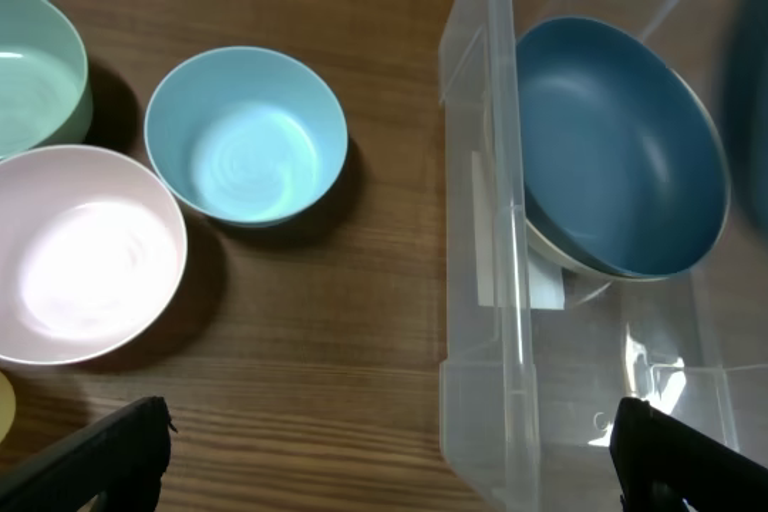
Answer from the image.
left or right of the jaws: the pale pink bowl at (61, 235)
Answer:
The answer is left.
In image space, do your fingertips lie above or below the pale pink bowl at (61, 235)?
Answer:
In the frame, the fingertips are below the pale pink bowl at (61, 235).
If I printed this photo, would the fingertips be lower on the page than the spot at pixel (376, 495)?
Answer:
No.
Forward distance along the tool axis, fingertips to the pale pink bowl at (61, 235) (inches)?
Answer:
Approx. 7.3 inches.
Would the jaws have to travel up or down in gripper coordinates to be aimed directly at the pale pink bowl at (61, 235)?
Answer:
It's down in the gripper's frame.
